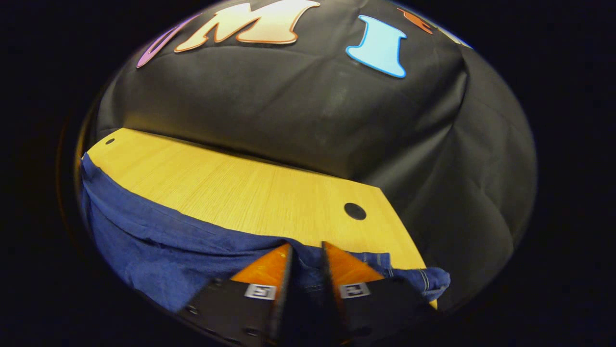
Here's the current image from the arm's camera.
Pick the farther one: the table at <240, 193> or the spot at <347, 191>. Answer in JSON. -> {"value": "spot at <347, 191>"}
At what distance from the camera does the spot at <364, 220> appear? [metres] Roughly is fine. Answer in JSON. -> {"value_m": 0.30}
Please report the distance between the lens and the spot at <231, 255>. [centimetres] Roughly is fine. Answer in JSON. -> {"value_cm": 14}
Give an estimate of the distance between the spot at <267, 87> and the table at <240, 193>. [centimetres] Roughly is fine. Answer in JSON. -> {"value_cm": 25}
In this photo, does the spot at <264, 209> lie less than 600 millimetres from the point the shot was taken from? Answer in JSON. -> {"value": true}
